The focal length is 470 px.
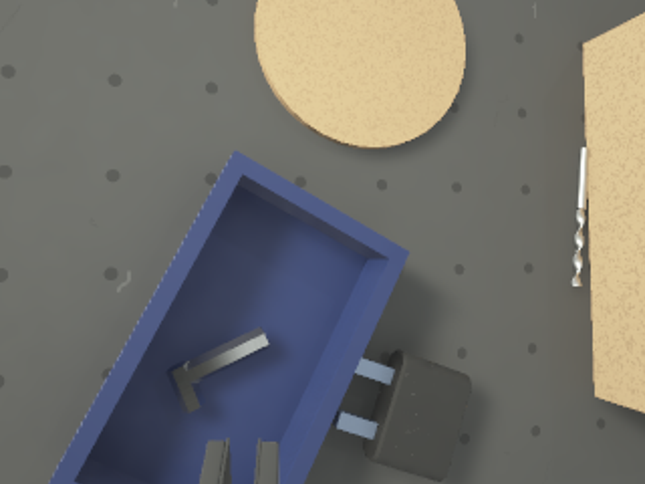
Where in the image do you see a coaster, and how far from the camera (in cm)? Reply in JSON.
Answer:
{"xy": [359, 39], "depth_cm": 20.0}

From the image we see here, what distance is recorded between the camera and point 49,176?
0.161m

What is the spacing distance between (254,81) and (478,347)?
5.97 inches

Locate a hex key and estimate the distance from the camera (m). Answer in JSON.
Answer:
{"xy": [212, 366], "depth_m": 0.169}

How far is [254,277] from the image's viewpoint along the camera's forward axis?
18.3cm

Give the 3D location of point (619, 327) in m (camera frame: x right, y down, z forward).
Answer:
(0.131, 0.037, 0.225)

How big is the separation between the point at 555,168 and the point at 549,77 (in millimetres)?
45

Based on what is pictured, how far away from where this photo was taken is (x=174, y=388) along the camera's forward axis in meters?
0.167

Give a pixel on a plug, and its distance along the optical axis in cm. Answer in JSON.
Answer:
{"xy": [412, 414], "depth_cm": 19.1}

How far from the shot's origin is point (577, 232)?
23.5 centimetres

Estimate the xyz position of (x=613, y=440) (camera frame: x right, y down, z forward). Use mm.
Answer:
(136, 93, 241)

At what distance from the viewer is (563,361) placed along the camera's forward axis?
0.765 feet

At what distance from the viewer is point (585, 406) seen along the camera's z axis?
236 mm

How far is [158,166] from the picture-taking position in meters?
0.174

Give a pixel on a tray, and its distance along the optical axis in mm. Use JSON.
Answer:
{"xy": [254, 396], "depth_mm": 181}

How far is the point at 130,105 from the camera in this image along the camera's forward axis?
0.563 feet
